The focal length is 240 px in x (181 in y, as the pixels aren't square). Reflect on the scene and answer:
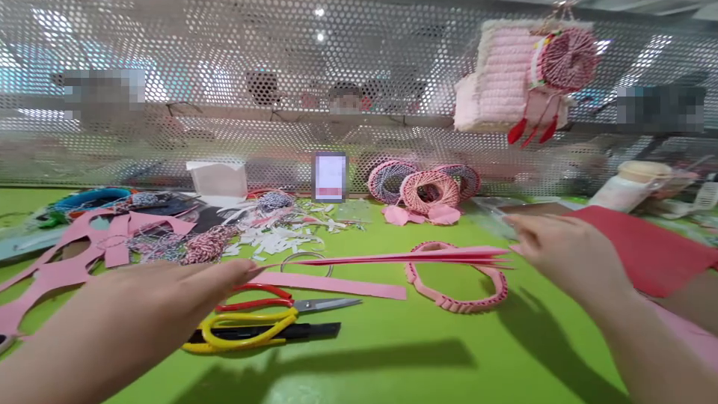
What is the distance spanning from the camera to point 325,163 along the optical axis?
55.6 centimetres

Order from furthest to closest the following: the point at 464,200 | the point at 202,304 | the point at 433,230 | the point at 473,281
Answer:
the point at 464,200, the point at 433,230, the point at 473,281, the point at 202,304

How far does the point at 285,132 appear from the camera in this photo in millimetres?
1056

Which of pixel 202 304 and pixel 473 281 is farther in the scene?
pixel 473 281

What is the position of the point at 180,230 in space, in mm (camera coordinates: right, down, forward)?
(-353, 76, 430)

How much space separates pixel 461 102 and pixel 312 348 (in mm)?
566

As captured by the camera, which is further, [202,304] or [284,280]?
[284,280]

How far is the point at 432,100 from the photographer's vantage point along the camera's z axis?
0.53m

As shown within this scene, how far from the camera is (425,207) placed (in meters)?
0.58

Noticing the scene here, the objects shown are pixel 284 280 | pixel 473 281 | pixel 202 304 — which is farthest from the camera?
pixel 473 281

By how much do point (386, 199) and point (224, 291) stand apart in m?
0.51

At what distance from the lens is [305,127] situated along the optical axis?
106.5cm

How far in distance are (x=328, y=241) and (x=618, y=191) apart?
2.428ft

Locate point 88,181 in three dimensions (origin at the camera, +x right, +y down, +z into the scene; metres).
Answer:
(-0.707, -0.072, 0.530)

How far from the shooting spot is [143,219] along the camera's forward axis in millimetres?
423

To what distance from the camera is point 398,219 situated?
54.9 cm

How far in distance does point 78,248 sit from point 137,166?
1.452 feet

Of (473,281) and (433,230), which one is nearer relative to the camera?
(473,281)

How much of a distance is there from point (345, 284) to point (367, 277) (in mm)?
42

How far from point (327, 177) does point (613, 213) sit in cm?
70.3

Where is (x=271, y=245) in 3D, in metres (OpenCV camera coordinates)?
(-0.165, 0.108, 0.427)

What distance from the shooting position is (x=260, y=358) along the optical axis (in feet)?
0.84

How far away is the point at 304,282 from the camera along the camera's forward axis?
357mm
